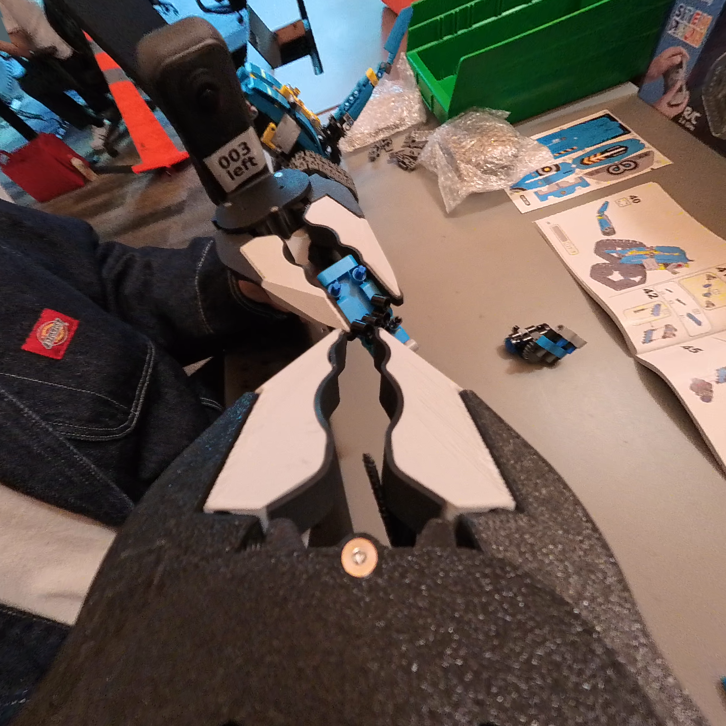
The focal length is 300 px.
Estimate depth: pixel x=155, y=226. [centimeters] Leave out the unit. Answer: 188.5
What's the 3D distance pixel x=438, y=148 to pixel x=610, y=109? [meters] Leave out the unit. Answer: 0.238
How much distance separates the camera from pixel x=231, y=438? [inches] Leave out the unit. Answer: 3.1
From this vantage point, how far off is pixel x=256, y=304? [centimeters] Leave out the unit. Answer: 27.9
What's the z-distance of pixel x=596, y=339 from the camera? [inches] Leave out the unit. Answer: 11.0
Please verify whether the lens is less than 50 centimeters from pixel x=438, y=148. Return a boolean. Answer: True
